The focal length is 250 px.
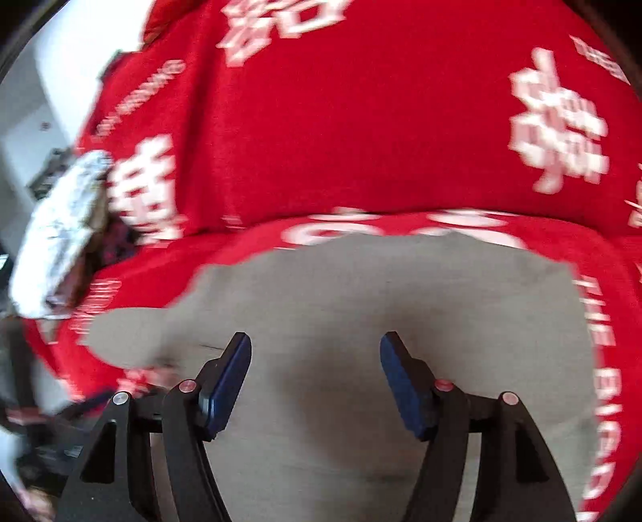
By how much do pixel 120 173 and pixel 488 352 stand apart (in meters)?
0.869

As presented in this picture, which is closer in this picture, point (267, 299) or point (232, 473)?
point (232, 473)

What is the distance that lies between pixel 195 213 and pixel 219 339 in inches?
13.67

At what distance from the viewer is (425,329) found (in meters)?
0.199

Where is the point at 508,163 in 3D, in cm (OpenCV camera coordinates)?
(25.0, -14.3, 22.2)

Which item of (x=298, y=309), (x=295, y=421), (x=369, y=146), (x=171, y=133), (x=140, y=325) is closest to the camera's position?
(x=295, y=421)

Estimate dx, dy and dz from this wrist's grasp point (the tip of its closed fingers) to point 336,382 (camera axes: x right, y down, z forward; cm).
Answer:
(1.7, 5.2, 5.8)

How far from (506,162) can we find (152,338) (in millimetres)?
562

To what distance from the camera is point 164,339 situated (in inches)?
11.73

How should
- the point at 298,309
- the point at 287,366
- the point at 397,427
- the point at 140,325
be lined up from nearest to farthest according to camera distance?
1. the point at 397,427
2. the point at 287,366
3. the point at 298,309
4. the point at 140,325

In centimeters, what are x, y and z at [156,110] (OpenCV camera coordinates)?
(-36.4, -37.4, 38.6)

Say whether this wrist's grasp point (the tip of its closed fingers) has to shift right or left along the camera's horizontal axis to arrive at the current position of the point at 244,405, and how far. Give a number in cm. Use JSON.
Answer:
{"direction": "left", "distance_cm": 6.2}

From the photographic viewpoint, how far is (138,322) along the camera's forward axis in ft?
1.154

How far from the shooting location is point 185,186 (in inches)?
17.75

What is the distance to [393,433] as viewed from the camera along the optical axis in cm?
14.5

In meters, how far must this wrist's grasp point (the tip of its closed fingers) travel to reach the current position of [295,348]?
0.095

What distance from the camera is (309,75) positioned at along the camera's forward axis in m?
0.252

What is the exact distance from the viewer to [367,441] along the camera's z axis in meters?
0.146

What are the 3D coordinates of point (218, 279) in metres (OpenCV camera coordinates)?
(-0.133, 0.008, 0.325)

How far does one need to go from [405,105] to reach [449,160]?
0.292 feet

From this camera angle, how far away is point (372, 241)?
31.0cm

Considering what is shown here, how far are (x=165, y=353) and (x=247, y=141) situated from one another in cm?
33.7

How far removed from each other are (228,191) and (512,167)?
1.525ft

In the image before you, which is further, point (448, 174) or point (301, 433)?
point (448, 174)

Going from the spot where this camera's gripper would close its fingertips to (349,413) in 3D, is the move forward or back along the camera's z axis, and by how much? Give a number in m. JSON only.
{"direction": "forward", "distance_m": 0.037}

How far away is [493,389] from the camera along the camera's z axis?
0.137m

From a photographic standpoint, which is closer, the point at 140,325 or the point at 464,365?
the point at 464,365
